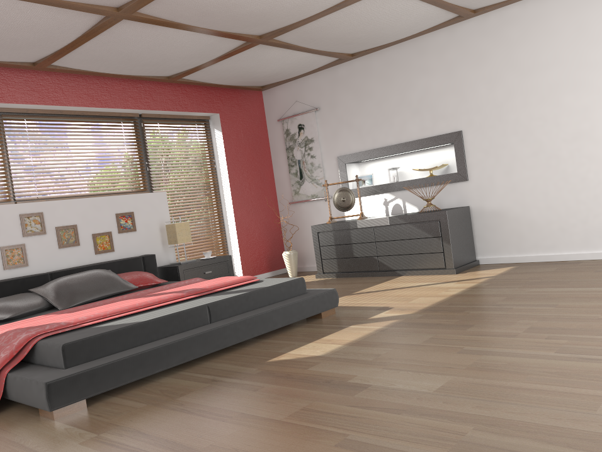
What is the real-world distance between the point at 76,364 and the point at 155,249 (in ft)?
10.2

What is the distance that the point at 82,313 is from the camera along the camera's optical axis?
3.45 metres

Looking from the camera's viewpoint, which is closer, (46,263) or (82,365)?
(82,365)

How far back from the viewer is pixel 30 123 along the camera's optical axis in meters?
5.32

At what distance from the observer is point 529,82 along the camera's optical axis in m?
5.16

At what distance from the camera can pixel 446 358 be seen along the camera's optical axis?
2.68 meters

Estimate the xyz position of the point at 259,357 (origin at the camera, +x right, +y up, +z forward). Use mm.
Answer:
(-240, -755, 3198)

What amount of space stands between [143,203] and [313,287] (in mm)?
1959

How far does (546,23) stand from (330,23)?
1963 mm

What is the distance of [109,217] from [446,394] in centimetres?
421

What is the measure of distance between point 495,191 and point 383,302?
1.96 m

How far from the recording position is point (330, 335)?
137 inches

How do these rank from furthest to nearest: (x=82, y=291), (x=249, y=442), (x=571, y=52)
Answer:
1. (x=571, y=52)
2. (x=82, y=291)
3. (x=249, y=442)

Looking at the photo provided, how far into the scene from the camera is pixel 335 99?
6.63 m

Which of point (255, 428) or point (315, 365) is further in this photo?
point (315, 365)

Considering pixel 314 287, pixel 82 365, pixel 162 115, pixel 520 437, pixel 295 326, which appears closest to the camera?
pixel 520 437

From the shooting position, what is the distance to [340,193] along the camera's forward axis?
248 inches

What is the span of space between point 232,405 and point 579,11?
4463 millimetres

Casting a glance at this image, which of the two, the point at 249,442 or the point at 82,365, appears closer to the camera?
the point at 249,442

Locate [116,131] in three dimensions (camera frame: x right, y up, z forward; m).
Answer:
(-1.97, 1.01, 5.99)

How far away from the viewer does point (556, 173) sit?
16.7 ft

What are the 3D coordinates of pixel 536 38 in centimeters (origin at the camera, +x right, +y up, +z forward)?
(214, 170, 508)

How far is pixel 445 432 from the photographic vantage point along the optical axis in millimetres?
1860
